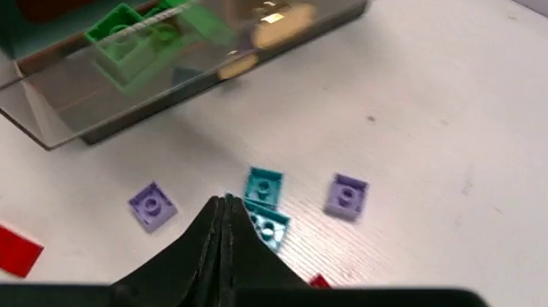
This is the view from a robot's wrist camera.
Is it true that the lavender plastic brick at x=153, y=209 is anywhere but the right half of the image? yes
If someone blew on the lavender plastic brick at x=153, y=209 from the side facing away from the middle of the photo, which way would it drift in the image, left or right? right
